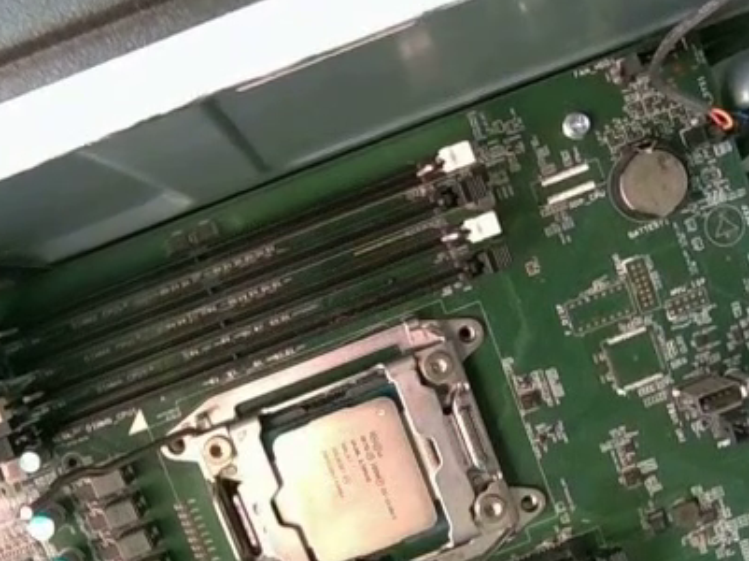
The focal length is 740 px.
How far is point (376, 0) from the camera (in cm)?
7.2
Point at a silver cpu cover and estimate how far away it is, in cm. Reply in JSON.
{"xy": [329, 464], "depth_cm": 21.7}
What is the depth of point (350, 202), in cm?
21.7
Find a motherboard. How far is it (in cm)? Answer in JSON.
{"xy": [495, 346], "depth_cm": 22.4}
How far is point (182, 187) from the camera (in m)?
0.185
